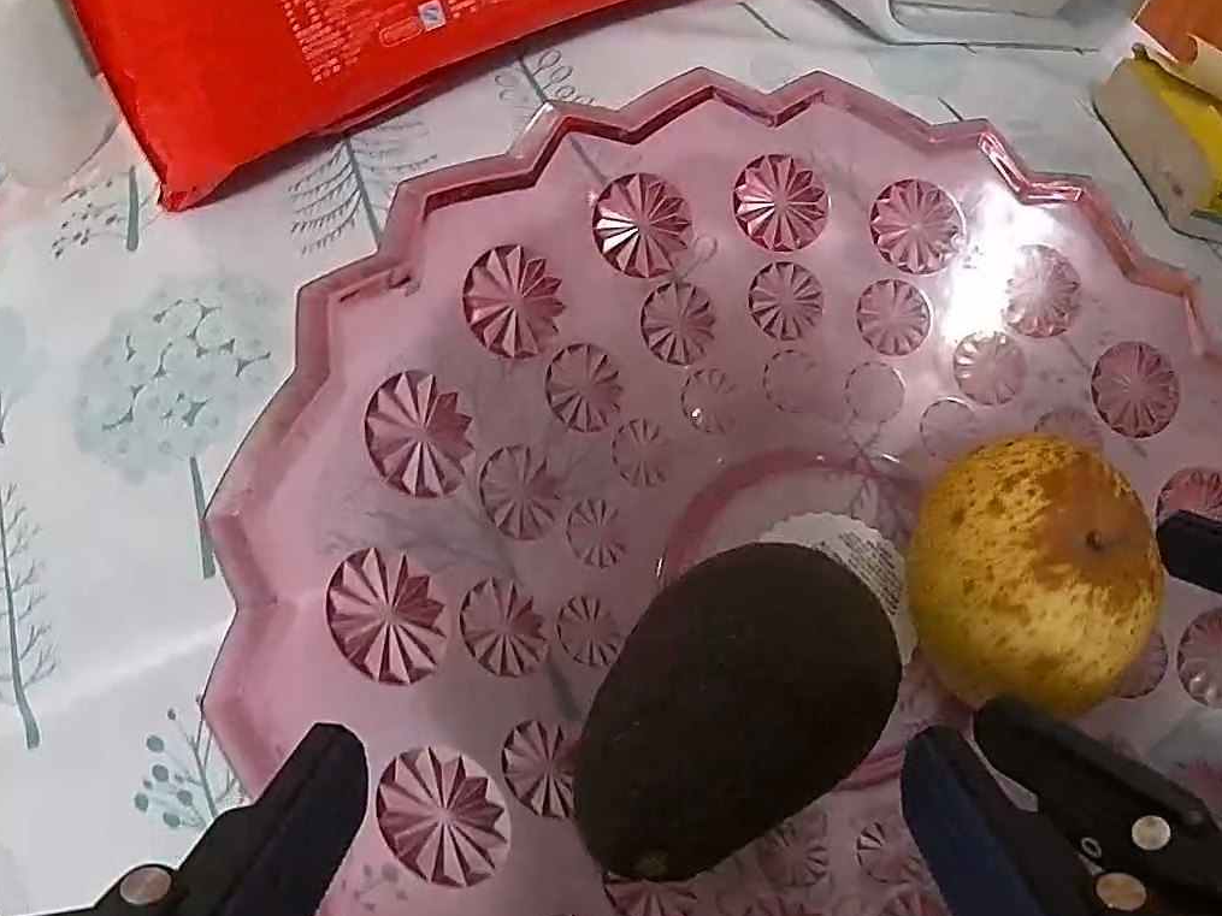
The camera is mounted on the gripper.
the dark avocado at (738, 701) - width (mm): 50
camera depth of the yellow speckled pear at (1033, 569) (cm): 14.2
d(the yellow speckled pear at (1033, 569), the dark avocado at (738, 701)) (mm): 71
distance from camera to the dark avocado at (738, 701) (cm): 13.2
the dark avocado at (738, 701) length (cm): 7.3
